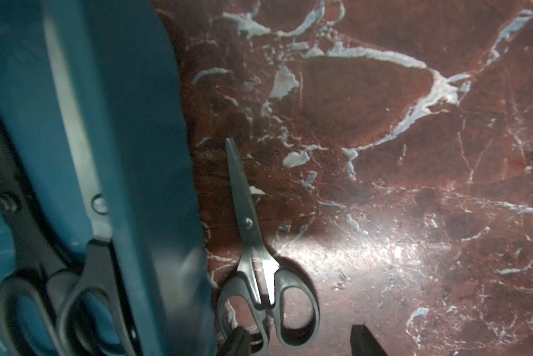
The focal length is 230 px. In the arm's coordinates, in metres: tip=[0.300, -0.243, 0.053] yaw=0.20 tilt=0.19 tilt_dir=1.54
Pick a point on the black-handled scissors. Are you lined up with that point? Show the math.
Black-handled scissors: pixel (48, 279)
Spot straight below the gripper: (297, 281)
Error right in the picture ≈ -0.130 m
Error up in the picture ≈ 0.007 m
Picture right, in the arm's axes = (cos(yaw), sin(yaw)) = (cos(0.20), sin(0.20)) = (0.980, 0.199)
Picture up, in the arm's axes = (-sin(yaw), cos(yaw)) = (-0.199, 0.980)
Move = error right × picture right + error up × picture up = -0.130 × (0.980, 0.199) + 0.007 × (-0.199, 0.980) = (-0.129, -0.019) m
New position = tip + move = (0.300, -0.243) + (-0.129, -0.019) = (0.171, -0.262) m
Distance to move = √((-0.129)² + (-0.019)²) = 0.130 m
Lined up (within 0.02 m)? 0.130 ≥ 0.02, so no
